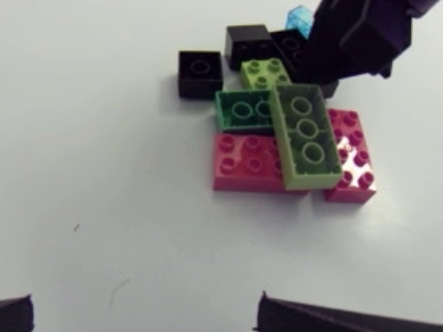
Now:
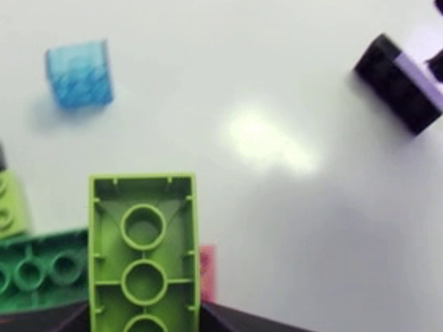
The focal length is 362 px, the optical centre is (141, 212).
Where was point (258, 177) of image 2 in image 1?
[407, 108]
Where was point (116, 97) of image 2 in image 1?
hidden
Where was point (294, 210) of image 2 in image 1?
[427, 130]
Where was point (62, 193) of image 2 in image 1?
hidden
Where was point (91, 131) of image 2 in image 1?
hidden
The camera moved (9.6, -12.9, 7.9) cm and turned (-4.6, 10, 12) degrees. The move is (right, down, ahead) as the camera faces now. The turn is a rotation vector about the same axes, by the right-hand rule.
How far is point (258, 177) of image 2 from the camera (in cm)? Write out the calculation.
Match in image 1: (407, 108)
Lens distortion: too large to triangulate
Depth by eye ≈ 17.7 cm
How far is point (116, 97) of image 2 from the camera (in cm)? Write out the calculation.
Match in image 1: hidden, so can't triangulate
Depth by eye ≈ 19.2 cm
